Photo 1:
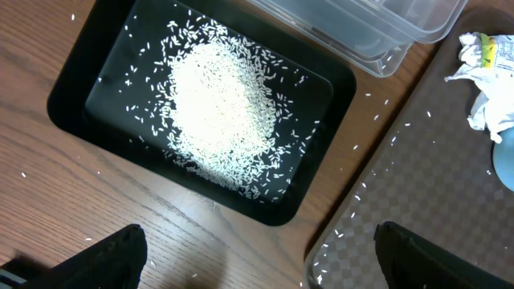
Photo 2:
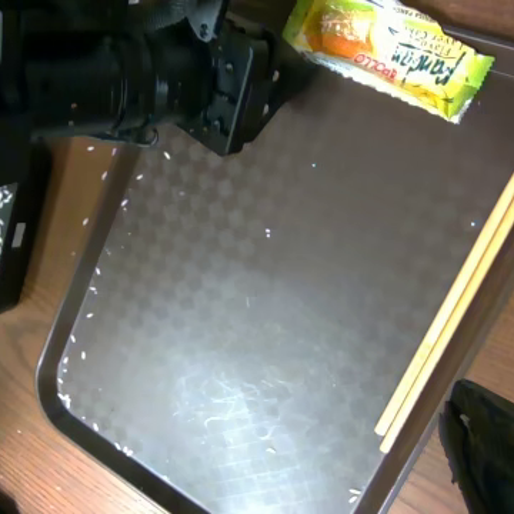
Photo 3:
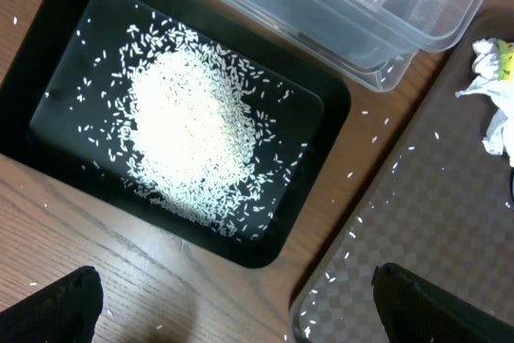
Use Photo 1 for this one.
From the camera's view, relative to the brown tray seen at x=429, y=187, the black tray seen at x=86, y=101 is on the left.
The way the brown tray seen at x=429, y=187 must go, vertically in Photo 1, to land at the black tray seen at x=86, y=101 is up.
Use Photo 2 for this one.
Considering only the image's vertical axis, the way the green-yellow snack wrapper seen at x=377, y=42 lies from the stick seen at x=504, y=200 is up.
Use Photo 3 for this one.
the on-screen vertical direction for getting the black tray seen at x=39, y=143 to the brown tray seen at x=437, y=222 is down
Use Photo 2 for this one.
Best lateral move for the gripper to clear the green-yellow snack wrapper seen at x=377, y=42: left.
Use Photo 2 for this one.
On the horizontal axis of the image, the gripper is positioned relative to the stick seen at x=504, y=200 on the left.
